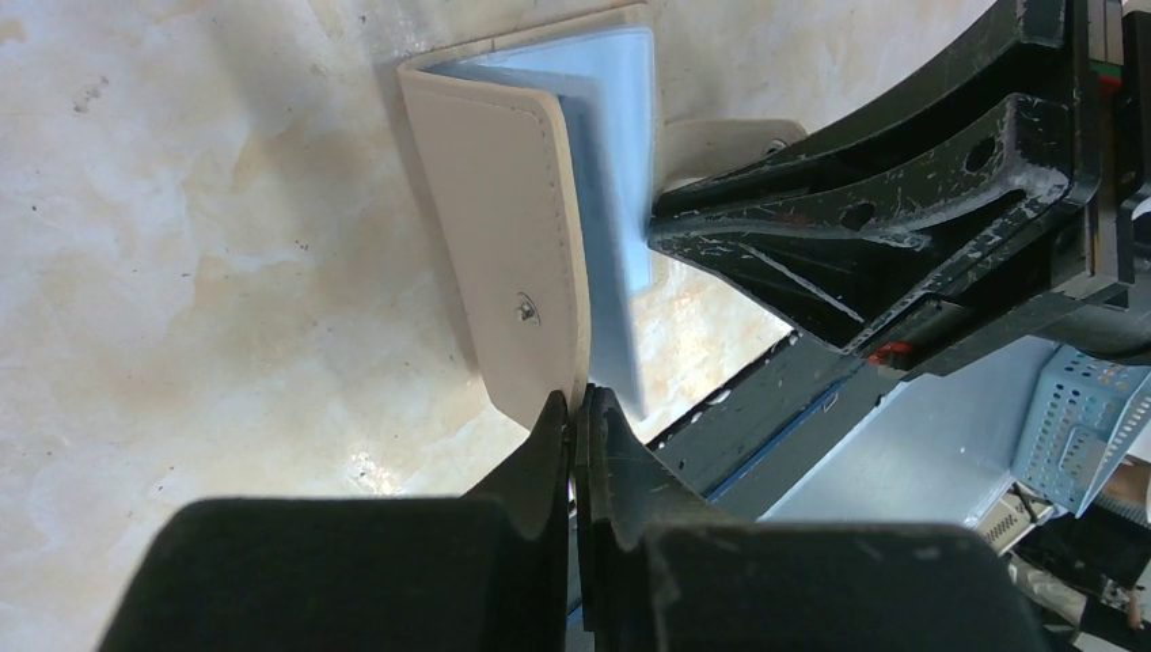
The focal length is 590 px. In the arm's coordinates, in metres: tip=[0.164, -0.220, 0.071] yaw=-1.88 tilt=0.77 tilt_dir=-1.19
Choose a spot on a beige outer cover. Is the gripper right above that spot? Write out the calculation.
Beige outer cover: pixel (502, 230)
Spot straight below the gripper: (528, 362)
Offset right in the image ≈ -0.009 m
Offset up in the image ≈ 0.042 m
Image right, in the arm's axes = (cos(yaw), sin(yaw)) = (cos(-1.88), sin(-1.88)) = (-0.304, -0.953)
Image up, in the arm's axes = (-sin(yaw), cos(yaw)) = (0.953, -0.304)
Move = offset right × image right + offset up × image up = -0.009 × (-0.304, -0.953) + 0.042 × (0.953, -0.304) = (0.043, -0.004) m
New position = tip + move = (0.164, -0.220) + (0.043, -0.004) = (0.207, -0.224) m
Length of the move = √(0.043² + (-0.004)²) = 0.043 m
Lined up (within 0.02 m)? 0.043 ≥ 0.02, so no
